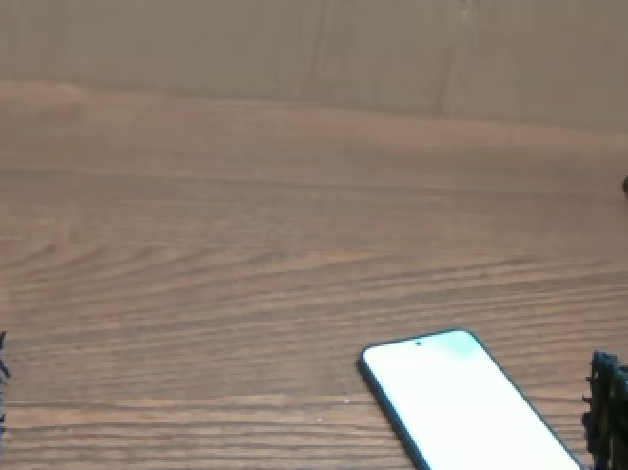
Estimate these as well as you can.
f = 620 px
Aligning the TCP with the phone requires a shift to the right.
Counting only the direction the gripper points, the phone is ahead of the jaw tips by 128 mm.
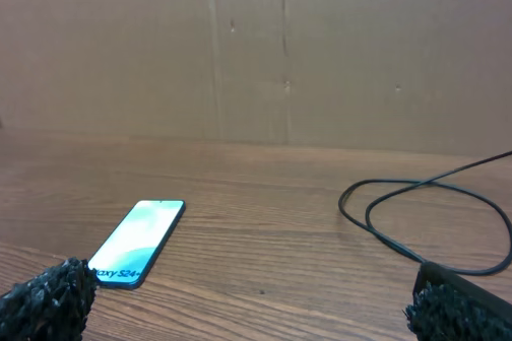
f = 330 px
Aligning the TCP with the phone requires a shift to the left.
Counting only the direction the gripper points, the phone is ahead of the jaw tips by 221 mm.
